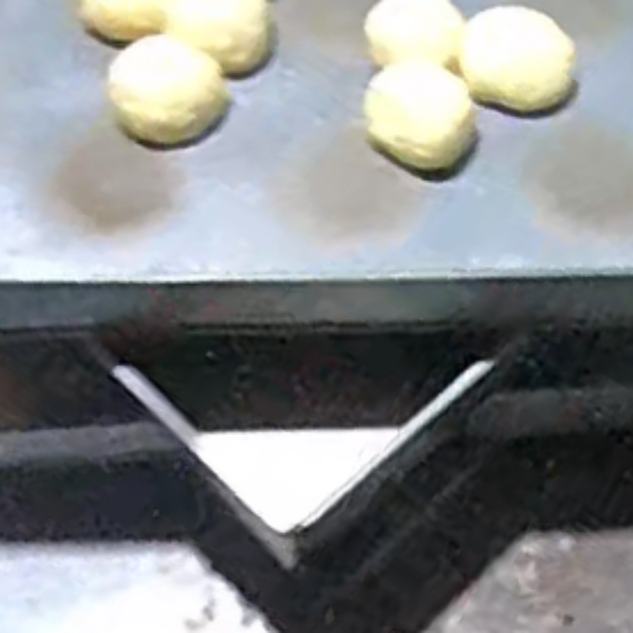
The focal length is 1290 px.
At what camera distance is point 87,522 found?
2.467ft

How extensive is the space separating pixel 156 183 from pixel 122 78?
58 mm

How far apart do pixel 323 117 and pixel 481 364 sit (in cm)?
17.5

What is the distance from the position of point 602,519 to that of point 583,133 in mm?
230

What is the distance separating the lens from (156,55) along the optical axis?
2.250ft

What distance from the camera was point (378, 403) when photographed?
0.650 meters

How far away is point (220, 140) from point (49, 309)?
0.502 ft

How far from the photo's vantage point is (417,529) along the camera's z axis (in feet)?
2.279

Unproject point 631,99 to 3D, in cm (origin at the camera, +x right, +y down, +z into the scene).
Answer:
(17.1, -11.8, 69.0)

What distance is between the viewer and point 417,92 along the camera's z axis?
0.652m

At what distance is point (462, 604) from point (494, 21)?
33.1 cm

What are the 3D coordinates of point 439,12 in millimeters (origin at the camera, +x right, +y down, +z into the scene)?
(66, -162, 687)

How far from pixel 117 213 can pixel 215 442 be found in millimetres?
129

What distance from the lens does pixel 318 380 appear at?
640 mm

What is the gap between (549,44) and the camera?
0.686m

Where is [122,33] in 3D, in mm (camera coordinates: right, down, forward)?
(-103, -151, 696)

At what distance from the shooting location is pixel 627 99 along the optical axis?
2.260ft

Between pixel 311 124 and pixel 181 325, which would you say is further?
pixel 311 124

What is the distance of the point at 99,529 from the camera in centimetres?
75.2
